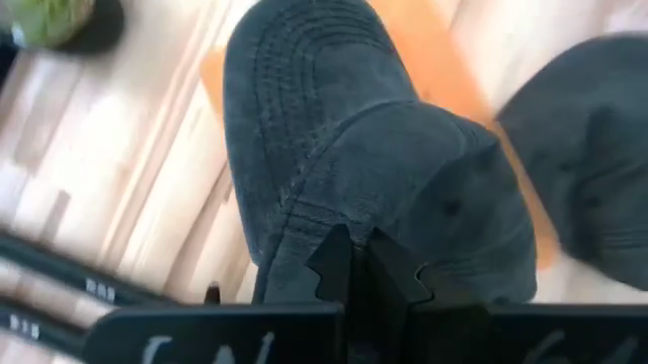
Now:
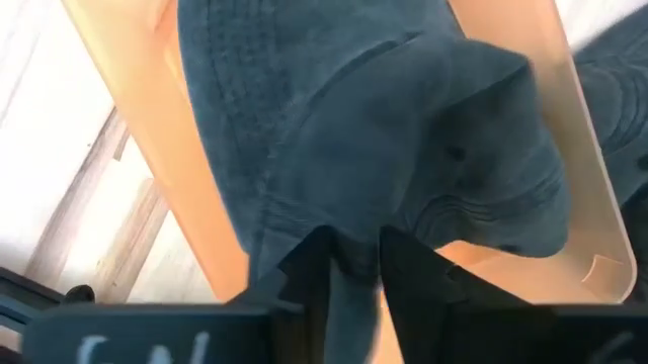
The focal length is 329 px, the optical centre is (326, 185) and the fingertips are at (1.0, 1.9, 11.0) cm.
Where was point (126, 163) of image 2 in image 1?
[232, 203]
